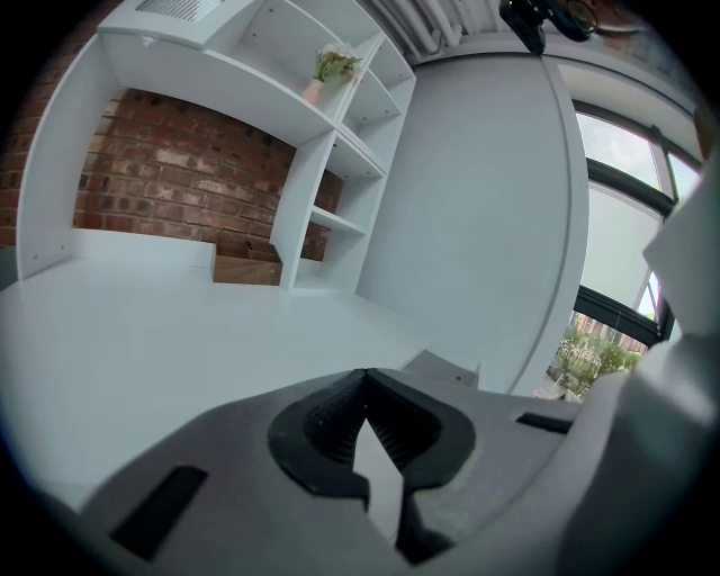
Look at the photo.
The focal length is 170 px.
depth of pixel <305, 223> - 0.444 m.
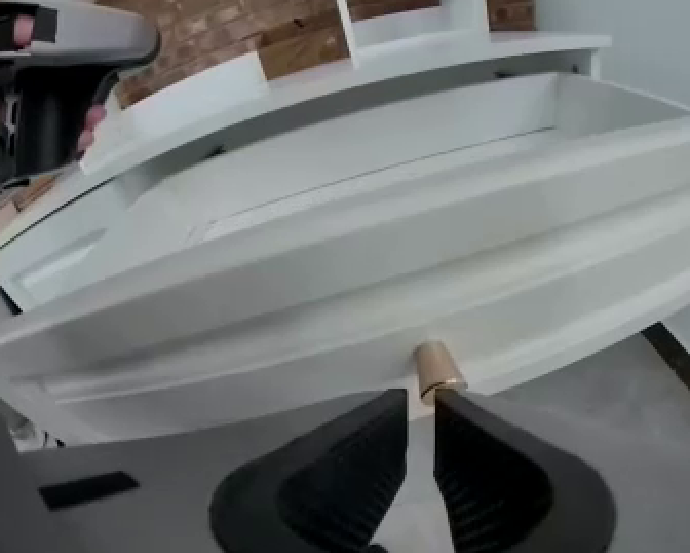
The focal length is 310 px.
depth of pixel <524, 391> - 0.690 m.
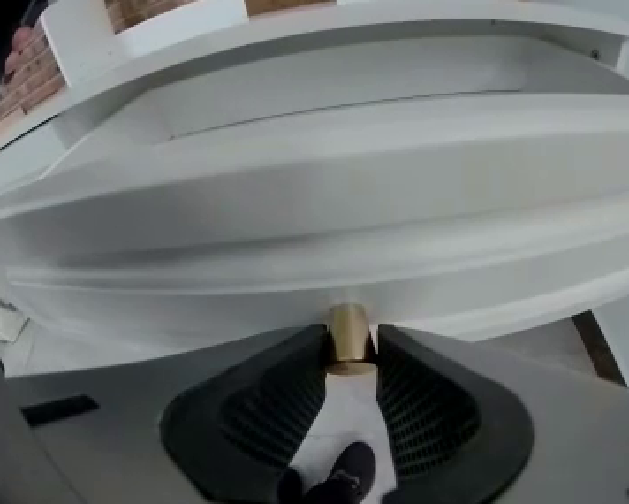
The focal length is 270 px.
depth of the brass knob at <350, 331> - 0.110 m.
